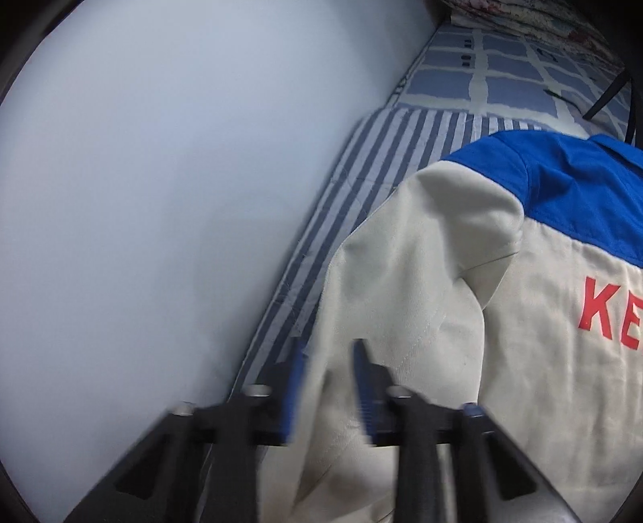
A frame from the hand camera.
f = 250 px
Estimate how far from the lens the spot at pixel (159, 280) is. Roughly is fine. 17 cm
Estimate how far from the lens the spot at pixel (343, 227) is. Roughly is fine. 24 cm
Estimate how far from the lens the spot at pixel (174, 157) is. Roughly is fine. 15 cm
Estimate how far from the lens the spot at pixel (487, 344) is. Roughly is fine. 14 cm
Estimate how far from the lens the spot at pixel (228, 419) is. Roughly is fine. 7 cm
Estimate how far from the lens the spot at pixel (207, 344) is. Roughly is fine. 23 cm
